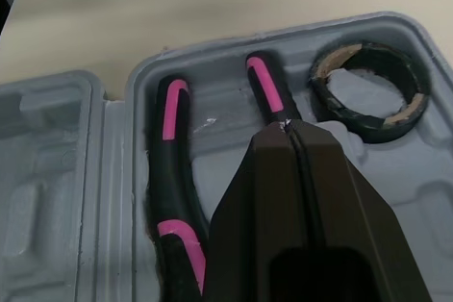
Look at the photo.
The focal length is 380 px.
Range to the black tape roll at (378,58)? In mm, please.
Around 157 mm.
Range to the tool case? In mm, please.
Around 122 mm.
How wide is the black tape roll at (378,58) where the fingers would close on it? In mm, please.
Around 45 mm.
